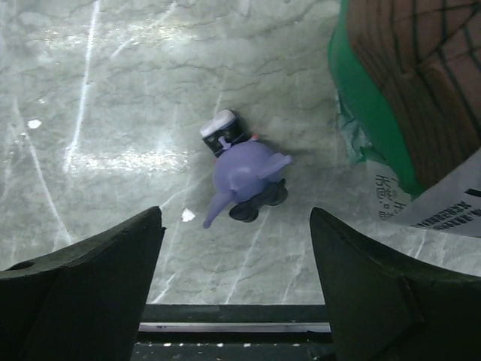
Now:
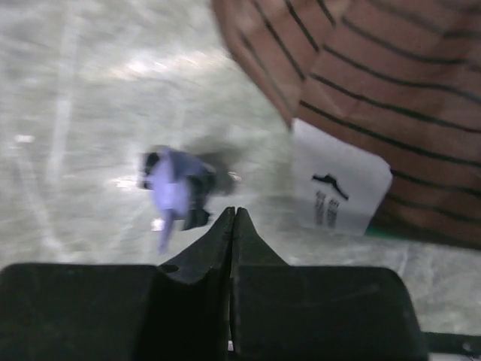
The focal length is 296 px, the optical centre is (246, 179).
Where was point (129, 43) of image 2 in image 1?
[163, 22]
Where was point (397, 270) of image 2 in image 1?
[415, 252]
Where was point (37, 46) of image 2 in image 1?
[48, 17]
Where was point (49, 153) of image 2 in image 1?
[61, 141]
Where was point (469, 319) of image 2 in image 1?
hidden
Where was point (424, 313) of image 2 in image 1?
hidden
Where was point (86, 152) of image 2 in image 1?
[107, 140]
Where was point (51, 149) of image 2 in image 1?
[64, 136]
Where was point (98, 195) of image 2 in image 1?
[120, 187]
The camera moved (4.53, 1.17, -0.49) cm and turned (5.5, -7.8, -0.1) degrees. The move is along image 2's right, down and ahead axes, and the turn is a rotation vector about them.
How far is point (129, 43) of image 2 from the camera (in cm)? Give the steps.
In image 1: (163, 22)
Lens distortion: small
Corrected for the turn = (163, 22) rotated by (-5.5, 7.8, 0.1) degrees = (208, 60)
Shift in x = 208 - 129 = 79 px
Pixels from centre = 208 - 246 = -38 px
Depth = (focal length * move right - pixels from centre * move ahead) / shift = (296 * 4.53 - (-38) * (-0.49)) / 79 = (1340.88 - 18.62) / 79 = 1322.26 / 79 = 16.7 cm
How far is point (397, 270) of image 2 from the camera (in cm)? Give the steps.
In image 1: (415, 252)
Lens distortion: small
Corrected for the turn = (415, 252) rotated by (-5.5, 7.8, 0.1) degrees = (480, 292)
Shift in x = 480 - 397 = 83 px
Pixels from centre = 480 - 246 = 234 px
Depth = (focal length * move right - pixels from centre * move ahead) / shift = (296 * 4.53 - 234 * (-0.49)) / 83 = (1340.88 - (-114.66)) / 83 = 1455.54 / 83 = 17.5 cm
